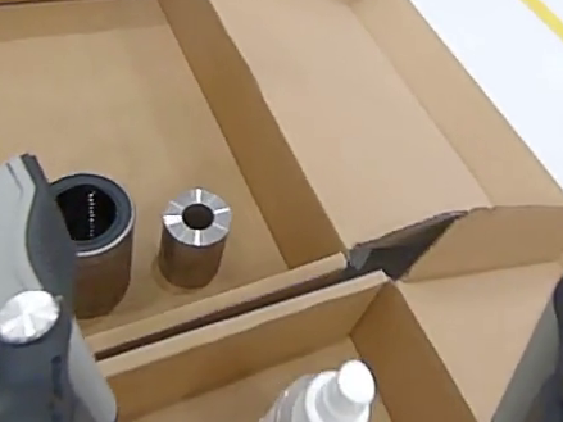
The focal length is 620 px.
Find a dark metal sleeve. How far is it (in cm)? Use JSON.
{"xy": [95, 248], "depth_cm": 30.8}
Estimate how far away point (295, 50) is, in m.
0.487
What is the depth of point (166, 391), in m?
0.321
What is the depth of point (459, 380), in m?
0.323
